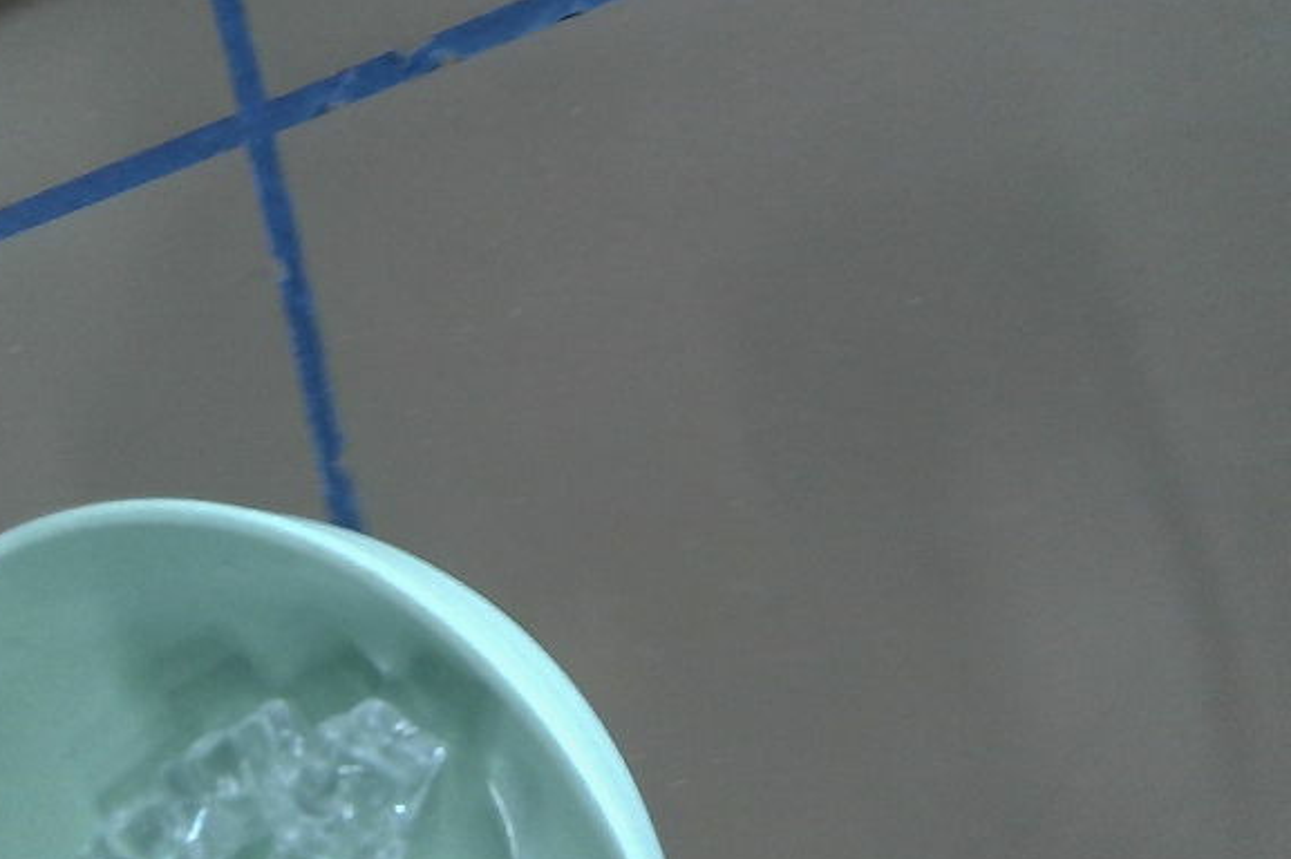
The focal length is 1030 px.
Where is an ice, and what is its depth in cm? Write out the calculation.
Position in the image: (278, 819)
Edge pixels: (112, 813), (417, 813)
Size in the image = 417 − 112 = 305 px
Actual size ≈ 5.4 cm
Depth = focal length × actual size ÷ size in the image = 1030 × 5.4 ÷ 305 = 18.2 cm
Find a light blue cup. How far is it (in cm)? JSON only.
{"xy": [106, 634], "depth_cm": 17.9}
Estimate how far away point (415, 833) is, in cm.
18.1
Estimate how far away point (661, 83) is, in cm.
26.5
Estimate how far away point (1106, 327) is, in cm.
23.6
